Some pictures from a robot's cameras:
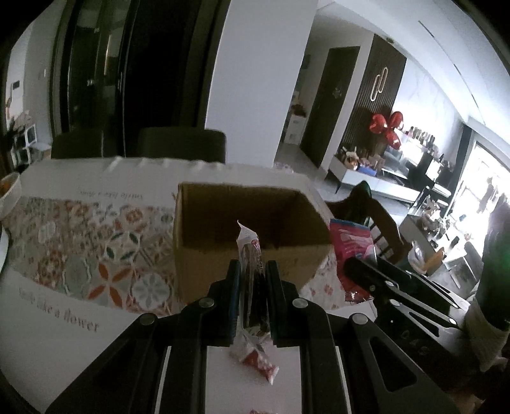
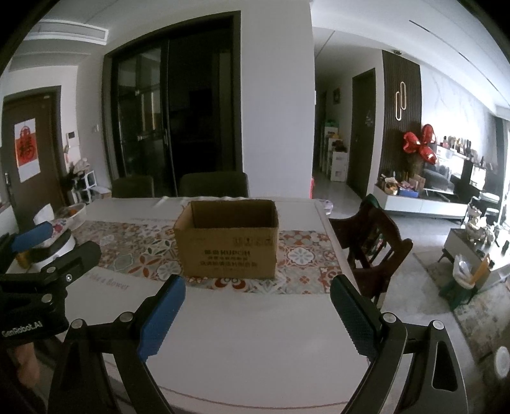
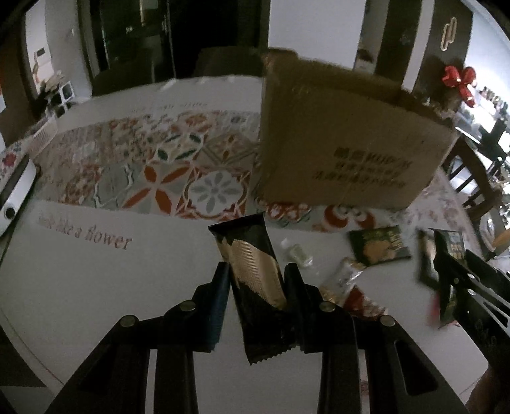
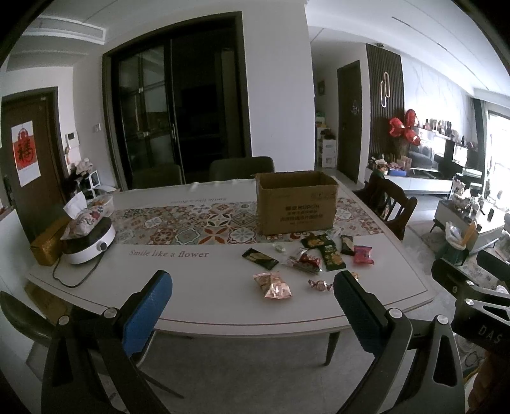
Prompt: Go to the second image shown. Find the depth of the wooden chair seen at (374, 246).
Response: about 65.8 centimeters

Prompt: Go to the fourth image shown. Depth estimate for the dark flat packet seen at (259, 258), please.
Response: about 49.2 centimeters

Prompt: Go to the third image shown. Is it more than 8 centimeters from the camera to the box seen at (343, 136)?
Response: yes

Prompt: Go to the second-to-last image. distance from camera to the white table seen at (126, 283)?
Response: about 18.2 centimeters

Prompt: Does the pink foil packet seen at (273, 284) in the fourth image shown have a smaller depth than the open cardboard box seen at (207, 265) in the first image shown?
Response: no

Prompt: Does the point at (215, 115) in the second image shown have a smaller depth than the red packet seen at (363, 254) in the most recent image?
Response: no

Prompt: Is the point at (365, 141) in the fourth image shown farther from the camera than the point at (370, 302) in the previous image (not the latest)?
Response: yes

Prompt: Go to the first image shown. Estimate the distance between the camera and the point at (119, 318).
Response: about 24.2 centimeters

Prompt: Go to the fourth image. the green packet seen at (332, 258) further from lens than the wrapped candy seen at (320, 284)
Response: yes

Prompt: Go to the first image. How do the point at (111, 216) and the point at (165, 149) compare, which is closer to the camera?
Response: the point at (111, 216)

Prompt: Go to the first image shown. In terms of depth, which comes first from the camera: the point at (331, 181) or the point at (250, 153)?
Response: the point at (250, 153)

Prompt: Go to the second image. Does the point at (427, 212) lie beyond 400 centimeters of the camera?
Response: no

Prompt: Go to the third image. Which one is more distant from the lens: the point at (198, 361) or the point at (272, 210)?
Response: the point at (272, 210)

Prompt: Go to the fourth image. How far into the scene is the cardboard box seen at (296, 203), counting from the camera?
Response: about 53.2 centimeters

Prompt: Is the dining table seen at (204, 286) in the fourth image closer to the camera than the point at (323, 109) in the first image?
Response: yes

